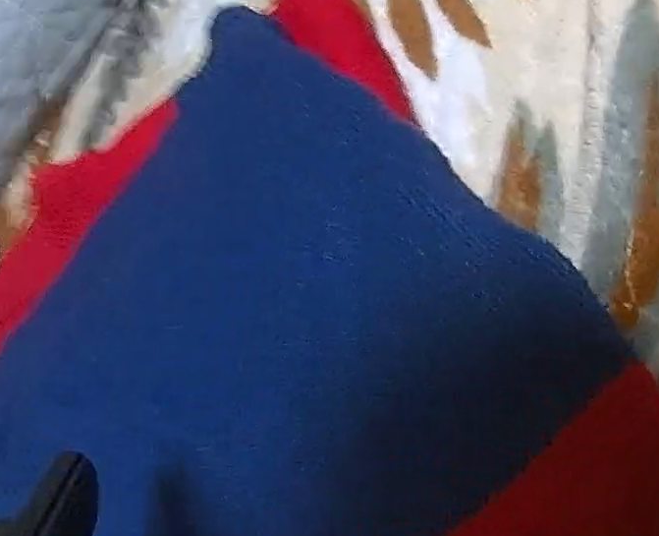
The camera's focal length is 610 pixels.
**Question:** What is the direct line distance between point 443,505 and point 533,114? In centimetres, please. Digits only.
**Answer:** 9.6

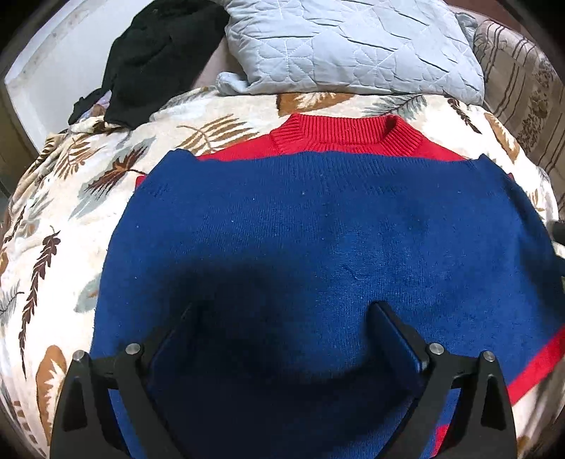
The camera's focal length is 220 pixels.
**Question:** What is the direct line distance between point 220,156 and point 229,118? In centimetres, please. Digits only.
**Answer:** 10.6

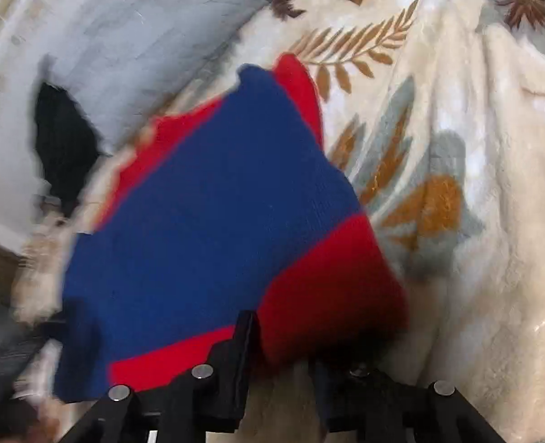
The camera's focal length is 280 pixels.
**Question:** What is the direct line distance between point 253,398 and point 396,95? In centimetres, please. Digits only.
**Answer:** 17.3

